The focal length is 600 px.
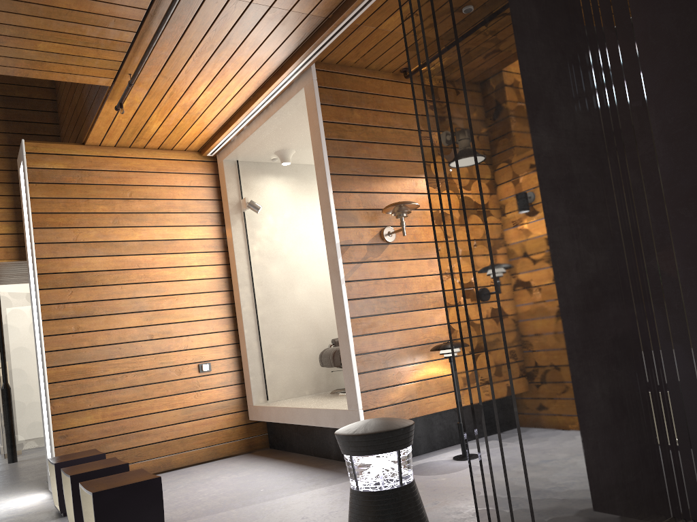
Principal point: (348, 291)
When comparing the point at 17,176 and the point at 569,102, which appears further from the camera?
the point at 17,176

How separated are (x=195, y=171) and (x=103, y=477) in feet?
11.4

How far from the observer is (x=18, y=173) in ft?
20.5

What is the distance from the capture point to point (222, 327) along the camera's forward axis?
235 inches

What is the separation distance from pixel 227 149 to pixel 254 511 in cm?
356

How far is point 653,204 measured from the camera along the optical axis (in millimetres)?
2223

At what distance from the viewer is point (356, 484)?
1.94m

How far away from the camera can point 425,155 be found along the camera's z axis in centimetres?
195

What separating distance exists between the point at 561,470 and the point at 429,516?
1.55m

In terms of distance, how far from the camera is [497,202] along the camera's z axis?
1776mm

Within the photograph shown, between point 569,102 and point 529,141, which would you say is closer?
point 529,141

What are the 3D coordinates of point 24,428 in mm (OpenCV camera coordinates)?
(-4590, 1952, 8549)

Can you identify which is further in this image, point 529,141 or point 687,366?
point 687,366

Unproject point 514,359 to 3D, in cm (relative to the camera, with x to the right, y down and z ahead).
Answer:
(47, 20, 172)

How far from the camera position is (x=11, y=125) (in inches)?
248

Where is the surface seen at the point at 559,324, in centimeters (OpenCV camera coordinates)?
(64, 10, 184)

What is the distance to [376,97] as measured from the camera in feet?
15.7

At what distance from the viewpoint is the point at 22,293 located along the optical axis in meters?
8.86

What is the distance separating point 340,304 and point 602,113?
2.54 metres

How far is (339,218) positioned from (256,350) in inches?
81.0

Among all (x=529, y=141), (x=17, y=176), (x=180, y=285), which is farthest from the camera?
(x=17, y=176)

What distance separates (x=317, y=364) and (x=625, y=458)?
4.52 meters

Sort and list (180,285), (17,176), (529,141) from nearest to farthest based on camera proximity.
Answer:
(529,141)
(180,285)
(17,176)
